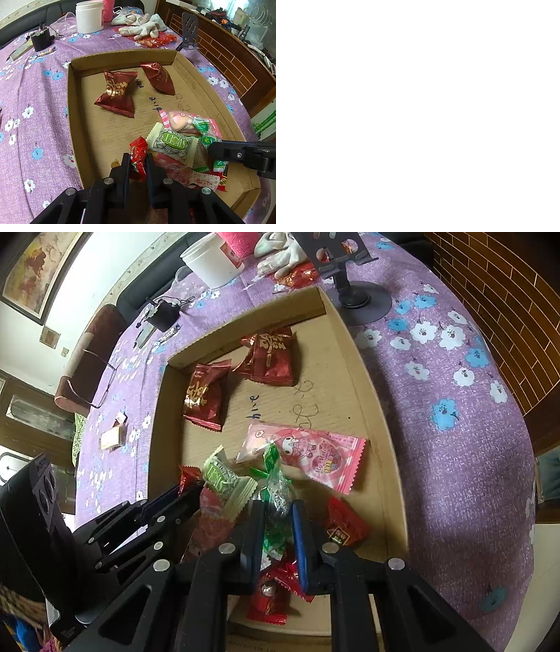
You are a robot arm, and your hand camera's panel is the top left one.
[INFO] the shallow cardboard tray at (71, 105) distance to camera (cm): 13.2
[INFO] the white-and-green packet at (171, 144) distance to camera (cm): 11.9
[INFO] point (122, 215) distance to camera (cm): 9.8
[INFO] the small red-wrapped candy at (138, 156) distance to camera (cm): 10.8
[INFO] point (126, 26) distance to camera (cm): 32.2
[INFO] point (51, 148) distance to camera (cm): 12.6
